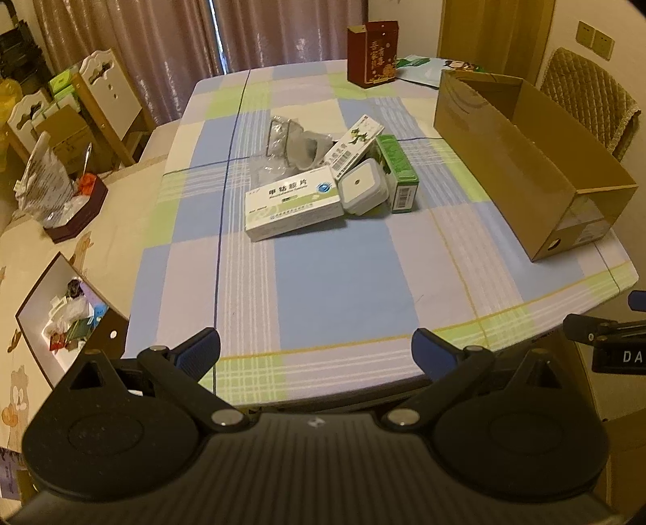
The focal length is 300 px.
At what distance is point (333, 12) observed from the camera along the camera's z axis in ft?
4.01

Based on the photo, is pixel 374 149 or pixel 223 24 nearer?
pixel 374 149

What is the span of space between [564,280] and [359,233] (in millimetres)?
304

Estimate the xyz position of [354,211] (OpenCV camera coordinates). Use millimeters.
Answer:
(48, -58, 380)

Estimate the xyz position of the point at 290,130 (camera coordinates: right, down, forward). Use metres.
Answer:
(-0.035, -0.173, 0.384)

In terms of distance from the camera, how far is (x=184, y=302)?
33.3 centimetres

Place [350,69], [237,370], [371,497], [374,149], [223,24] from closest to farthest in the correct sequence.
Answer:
[371,497] → [237,370] → [374,149] → [350,69] → [223,24]

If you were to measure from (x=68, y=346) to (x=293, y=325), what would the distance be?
67.5 centimetres

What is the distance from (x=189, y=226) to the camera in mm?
407

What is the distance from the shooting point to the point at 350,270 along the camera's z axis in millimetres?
348

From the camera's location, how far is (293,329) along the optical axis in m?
0.31

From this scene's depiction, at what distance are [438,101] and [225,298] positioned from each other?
19.33 inches

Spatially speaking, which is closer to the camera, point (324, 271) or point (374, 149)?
point (324, 271)

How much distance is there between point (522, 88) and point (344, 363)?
2.056ft

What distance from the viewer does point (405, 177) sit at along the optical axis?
1.166ft

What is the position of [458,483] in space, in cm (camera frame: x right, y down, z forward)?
(2.5, 4.0, 3.8)

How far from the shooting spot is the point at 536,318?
28.9 cm

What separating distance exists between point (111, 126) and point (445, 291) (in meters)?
1.24

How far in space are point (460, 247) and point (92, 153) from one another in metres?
1.28

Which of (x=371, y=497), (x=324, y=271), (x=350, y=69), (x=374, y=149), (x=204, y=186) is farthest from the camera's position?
(x=350, y=69)

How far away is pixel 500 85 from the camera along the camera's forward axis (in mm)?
444

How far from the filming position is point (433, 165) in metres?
0.46
